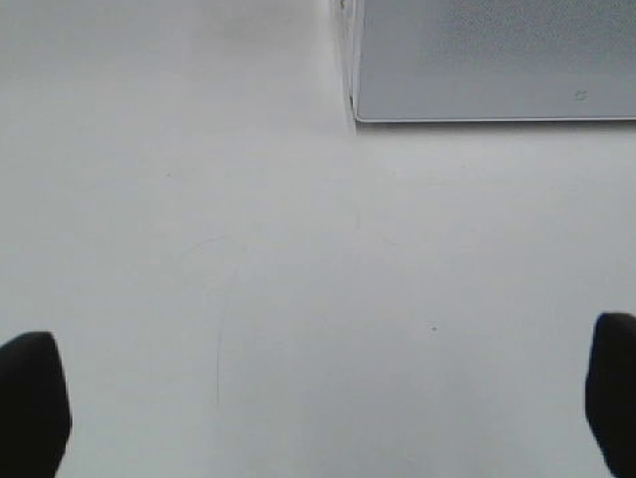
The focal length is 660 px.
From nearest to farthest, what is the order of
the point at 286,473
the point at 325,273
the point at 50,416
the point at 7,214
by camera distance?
the point at 50,416 → the point at 286,473 → the point at 325,273 → the point at 7,214

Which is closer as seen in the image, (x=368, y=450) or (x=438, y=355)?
(x=368, y=450)

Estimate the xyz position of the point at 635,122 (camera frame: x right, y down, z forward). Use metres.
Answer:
(0.259, -0.095, 0.539)

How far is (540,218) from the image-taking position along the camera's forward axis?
0.47 m

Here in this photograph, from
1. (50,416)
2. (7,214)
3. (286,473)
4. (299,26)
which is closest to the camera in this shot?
(50,416)

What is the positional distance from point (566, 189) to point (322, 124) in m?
0.20

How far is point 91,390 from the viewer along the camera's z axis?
0.39m

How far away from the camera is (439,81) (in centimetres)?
49.4

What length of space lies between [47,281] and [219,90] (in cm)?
22.3

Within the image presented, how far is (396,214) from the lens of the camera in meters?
0.48

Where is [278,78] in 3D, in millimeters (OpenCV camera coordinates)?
(-35, -141, 581)

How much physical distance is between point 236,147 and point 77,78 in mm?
171

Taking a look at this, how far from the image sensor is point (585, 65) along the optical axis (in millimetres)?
488

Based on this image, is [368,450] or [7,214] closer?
[368,450]

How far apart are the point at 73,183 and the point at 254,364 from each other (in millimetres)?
210

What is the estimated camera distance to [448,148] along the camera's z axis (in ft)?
1.71

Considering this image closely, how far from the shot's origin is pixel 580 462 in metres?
0.36

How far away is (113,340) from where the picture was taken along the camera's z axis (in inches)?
16.20

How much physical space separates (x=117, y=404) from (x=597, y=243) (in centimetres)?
33.0

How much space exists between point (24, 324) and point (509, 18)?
378 millimetres

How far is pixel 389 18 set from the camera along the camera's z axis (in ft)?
1.47

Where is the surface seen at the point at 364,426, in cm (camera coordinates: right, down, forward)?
(2.6, 10.5, 37.5)

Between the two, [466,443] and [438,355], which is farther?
[438,355]
